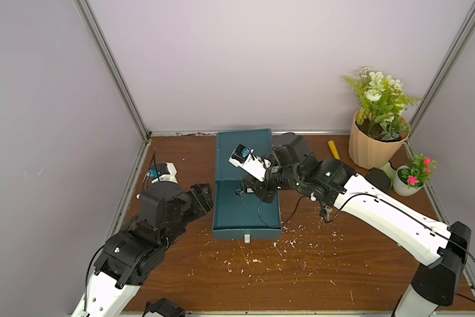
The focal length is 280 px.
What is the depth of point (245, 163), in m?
0.61
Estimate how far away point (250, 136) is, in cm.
91.8
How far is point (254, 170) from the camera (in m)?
0.62
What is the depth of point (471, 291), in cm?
82.1
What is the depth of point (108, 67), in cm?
97.9
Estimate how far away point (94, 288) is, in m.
0.42
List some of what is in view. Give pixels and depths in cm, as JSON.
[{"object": "large peach pot plant", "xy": [380, 129], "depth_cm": 103.1}, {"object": "small white pot pink flowers", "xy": [408, 180], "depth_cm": 92.8}]
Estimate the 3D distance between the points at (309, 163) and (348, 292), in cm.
49.7
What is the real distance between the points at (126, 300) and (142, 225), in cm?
11.8
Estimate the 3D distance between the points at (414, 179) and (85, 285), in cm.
93.4
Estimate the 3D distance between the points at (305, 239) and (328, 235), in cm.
7.8
